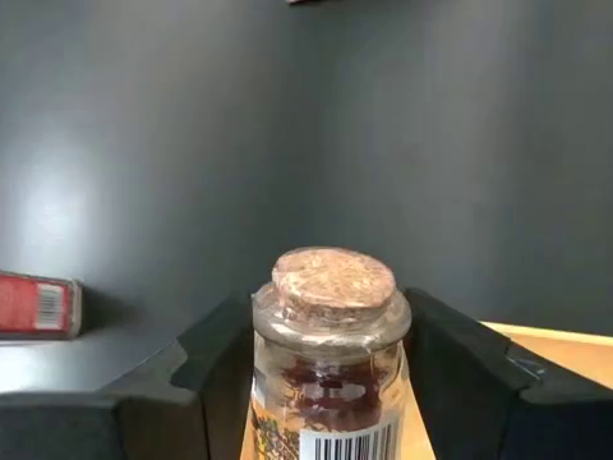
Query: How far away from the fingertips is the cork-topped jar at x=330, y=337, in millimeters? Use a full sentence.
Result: The straight-line distance between the gripper tips and the cork-topped jar at x=330, y=337 is 22mm.
